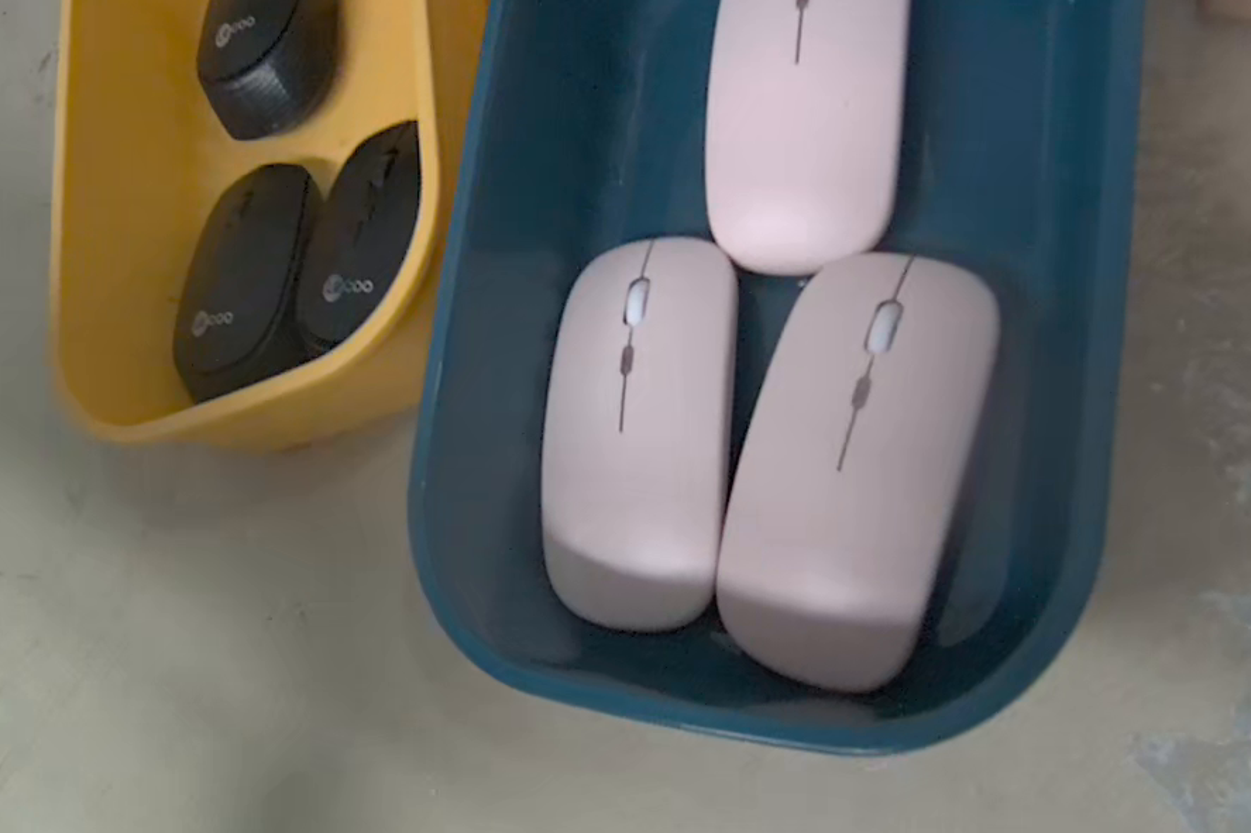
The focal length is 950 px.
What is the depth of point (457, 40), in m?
0.308
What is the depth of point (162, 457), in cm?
39.7
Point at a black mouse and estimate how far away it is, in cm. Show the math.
Position in the image: (274, 17)
Endpoints: (202, 23), (339, 23)
Size in the image = 339 - 202 = 137 px
Physical size ≈ 5.5 cm
Distance = focal length * physical size / size in the image = 950 * 5.5 / 137 = 38.1 cm
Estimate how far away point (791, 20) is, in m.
0.275
